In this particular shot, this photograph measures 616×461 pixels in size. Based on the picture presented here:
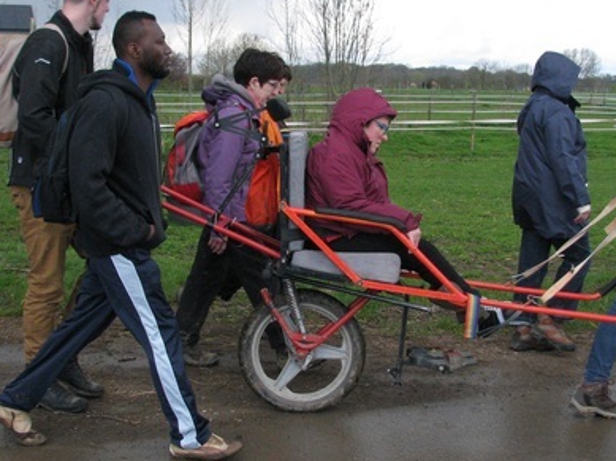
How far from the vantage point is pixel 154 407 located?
473cm

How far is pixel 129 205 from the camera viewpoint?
399cm

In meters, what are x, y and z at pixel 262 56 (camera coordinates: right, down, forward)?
(-0.27, -1.02, 5.23)

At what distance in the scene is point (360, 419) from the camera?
462 cm

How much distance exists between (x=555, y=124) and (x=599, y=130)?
24.8 metres

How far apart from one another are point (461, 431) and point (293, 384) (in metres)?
1.10

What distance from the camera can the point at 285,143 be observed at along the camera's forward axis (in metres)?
4.63

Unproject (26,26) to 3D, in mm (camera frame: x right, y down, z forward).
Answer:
(-11763, -8531, 37728)

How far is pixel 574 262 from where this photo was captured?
20.1 feet

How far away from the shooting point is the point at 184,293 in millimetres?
5598

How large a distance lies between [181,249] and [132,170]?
15.9 ft

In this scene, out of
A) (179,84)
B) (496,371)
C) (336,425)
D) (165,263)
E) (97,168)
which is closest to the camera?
(97,168)

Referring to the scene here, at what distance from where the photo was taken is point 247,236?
515 cm

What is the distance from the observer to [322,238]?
4586 mm

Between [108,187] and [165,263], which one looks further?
[165,263]

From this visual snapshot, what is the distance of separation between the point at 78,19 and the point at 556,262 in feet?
14.6

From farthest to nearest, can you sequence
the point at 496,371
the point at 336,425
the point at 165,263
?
the point at 165,263
the point at 496,371
the point at 336,425

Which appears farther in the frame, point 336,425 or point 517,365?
point 517,365

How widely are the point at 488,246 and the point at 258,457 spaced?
5.60 meters

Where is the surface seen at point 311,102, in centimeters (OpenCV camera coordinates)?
(8, -312, 2175)

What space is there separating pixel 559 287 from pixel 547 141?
1478mm

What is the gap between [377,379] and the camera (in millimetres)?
5207

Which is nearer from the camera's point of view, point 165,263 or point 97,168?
point 97,168
